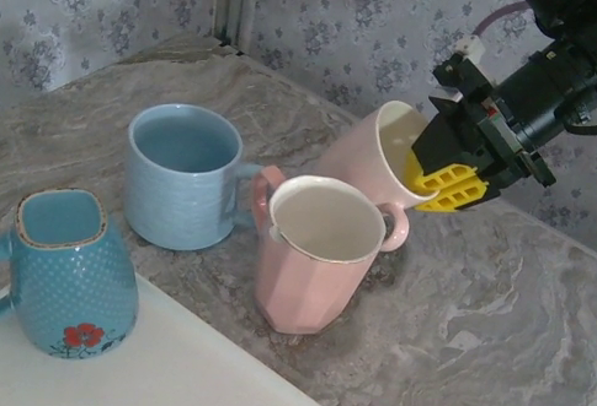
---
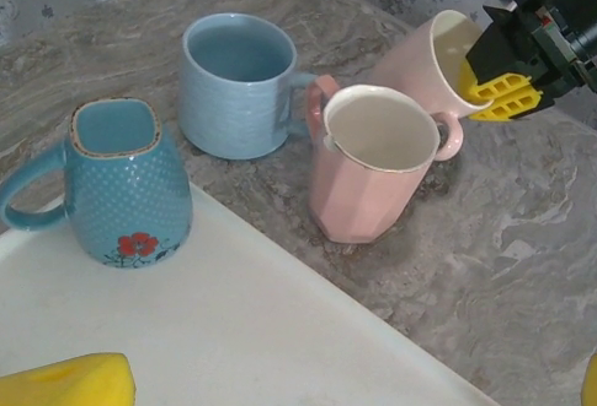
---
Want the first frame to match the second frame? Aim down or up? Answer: Down.
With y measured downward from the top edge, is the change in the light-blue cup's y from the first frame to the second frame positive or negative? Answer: Negative.
